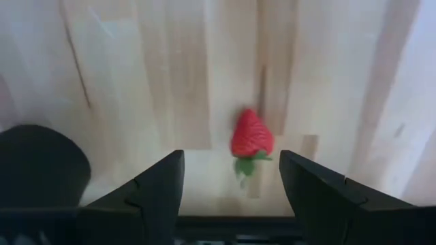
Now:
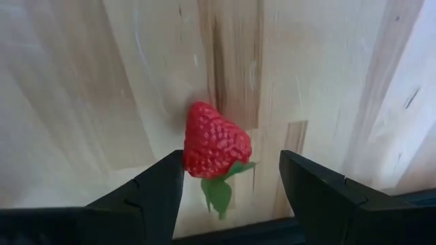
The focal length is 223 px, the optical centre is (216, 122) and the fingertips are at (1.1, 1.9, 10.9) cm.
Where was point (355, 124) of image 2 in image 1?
[354, 143]
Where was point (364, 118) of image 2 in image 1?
[361, 140]
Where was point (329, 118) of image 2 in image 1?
[334, 136]
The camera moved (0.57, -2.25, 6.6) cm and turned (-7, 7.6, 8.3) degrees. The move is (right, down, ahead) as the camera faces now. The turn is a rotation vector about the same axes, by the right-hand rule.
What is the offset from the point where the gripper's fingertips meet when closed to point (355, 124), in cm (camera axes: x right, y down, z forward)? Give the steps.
In image 1: (354, 143)
Lens distortion: small
Without the rotation = (354, 143) rotated by (7, -7.6, -8.3) degrees = (316, 99)
Shift in x = 316 - 355 = -39 px
Pixels from centre = 316 - 216 = 100 px
Depth = (focal length * move right - pixels from centre * move ahead) / shift = (223 * 0.57 - 100 * 6.6) / (-39) = (127.11 - 660) / (-39) = -532.89 / (-39) = 13.7 cm
Right of the camera = (x - centre x) * depth / focal length = (355 - 216) * 13.7 / 223 = 8.5 cm
Down from the camera = (y - centre y) * depth / focal length = (124 - 122) * 13.7 / 223 = 0.1 cm
Offset = (right, down, depth) - fingertips = (8.5, 0.1, 13.7) - (1.1, 1.9, 10.9) = (7.4, -1.8, 2.8) cm
Would closing now pinch that exact spot? no
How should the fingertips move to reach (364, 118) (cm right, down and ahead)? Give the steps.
In image 1: (361, 140)
Lens distortion: small
Without the rotation = (361, 140) rotated by (7, -7.6, -8.3) degrees = (322, 95)
Shift in x = 322 - 364 = -42 px
Pixels from centre = 322 - 216 = 106 px
Depth = (focal length * move right - pixels from centre * move ahead) / shift = (223 * 0.57 - 106 * 6.6) / (-42) = (127.11 - 699.6) / (-42) = -572.49 / (-42) = 13.6 cm
Right of the camera = (x - centre x) * depth / focal length = (364 - 216) * 13.6 / 223 = 9.0 cm
Down from the camera = (y - centre y) * depth / focal length = (118 - 122) * 13.6 / 223 = -0.2 cm
Offset = (right, down, depth) - fingertips = (9.0, -0.2, 13.6) - (1.1, 1.9, 10.9) = (7.9, -2.1, 2.7) cm
Would closing now pinch that exact spot? no
